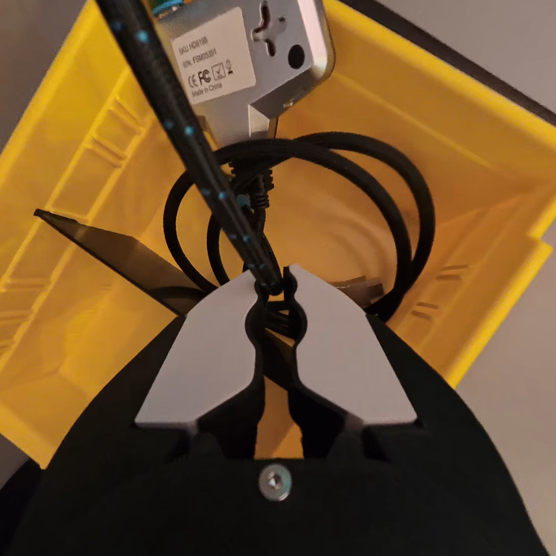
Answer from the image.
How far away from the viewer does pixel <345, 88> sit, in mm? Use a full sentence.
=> From the viewpoint of this photo, pixel <345, 88> is 136 millimeters away.
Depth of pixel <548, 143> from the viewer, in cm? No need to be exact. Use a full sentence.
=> Pixel <548, 143> sits 11 centimeters from the camera.
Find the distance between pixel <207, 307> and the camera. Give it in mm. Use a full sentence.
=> From the viewpoint of this photo, pixel <207, 307> is 100 millimeters away.
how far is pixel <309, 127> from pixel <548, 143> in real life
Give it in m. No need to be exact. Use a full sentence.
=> Between pixel <548, 143> and pixel <309, 127>, the distance is 0.12 meters.
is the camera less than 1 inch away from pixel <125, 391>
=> No
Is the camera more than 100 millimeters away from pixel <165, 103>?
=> No
